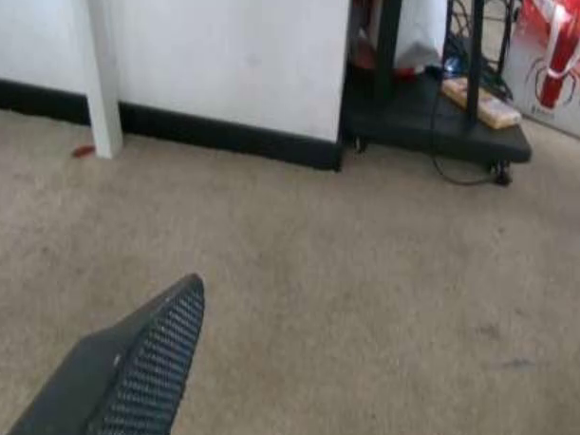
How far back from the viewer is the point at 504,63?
124.9 centimetres

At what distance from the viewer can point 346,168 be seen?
941mm

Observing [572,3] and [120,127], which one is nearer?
[120,127]

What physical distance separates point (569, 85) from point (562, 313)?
0.664m

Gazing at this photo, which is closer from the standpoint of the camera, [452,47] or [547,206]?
[547,206]

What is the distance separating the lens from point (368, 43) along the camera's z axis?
110.3 centimetres

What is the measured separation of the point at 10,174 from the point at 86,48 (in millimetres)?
204

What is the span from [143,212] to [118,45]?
0.882ft

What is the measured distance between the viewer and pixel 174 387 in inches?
4.25

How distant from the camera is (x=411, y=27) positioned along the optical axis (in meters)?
0.986

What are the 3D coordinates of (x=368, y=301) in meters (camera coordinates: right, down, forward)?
(0.120, 0.094, 0.670)

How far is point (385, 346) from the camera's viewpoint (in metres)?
0.610

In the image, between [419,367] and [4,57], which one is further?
[4,57]

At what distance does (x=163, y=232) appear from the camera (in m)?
0.758

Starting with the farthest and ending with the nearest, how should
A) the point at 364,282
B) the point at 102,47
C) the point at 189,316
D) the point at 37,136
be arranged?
the point at 37,136 → the point at 102,47 → the point at 364,282 → the point at 189,316

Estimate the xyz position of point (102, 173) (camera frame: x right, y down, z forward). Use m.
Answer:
(-0.321, -0.057, 0.862)

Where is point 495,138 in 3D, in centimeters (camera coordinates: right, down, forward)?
(43.7, -12.6, 92.9)

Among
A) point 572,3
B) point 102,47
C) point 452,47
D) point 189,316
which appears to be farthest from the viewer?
point 452,47

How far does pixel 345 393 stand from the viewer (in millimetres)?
552

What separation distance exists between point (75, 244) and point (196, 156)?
0.271m

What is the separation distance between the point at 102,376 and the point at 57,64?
3.197 ft

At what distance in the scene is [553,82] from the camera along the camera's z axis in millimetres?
1147

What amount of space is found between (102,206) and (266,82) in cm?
32.6
